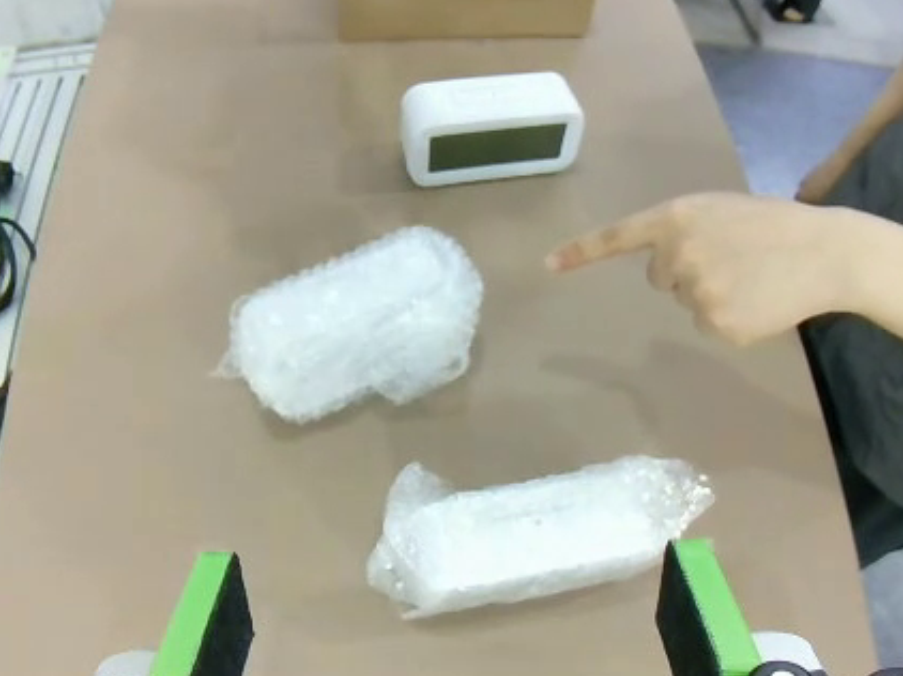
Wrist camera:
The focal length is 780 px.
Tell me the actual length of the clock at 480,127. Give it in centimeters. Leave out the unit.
13.8
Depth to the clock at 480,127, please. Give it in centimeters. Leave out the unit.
56.4
